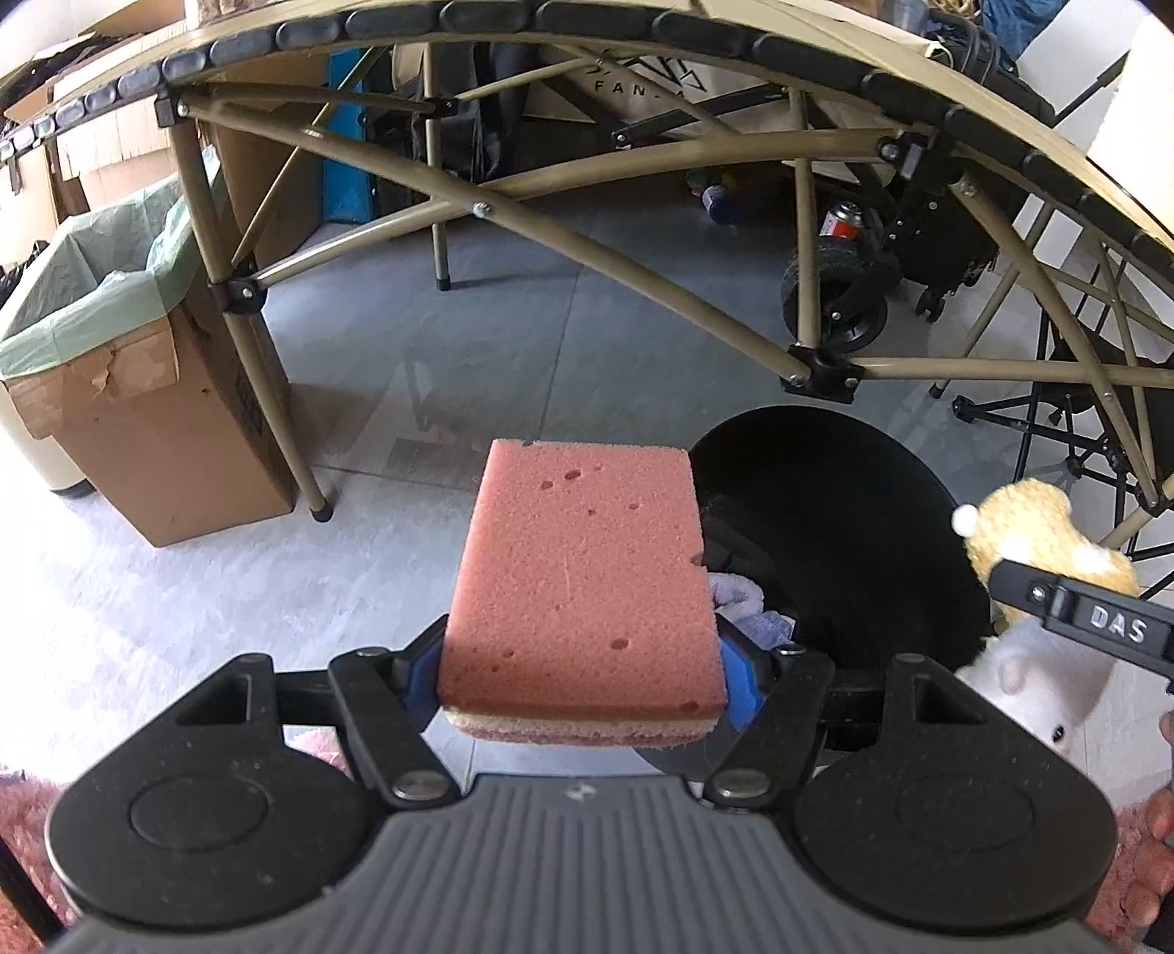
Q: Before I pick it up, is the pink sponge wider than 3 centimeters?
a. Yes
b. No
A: a
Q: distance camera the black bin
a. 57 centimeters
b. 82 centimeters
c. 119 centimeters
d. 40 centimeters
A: d
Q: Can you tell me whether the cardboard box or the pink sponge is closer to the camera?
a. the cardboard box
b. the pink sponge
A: b
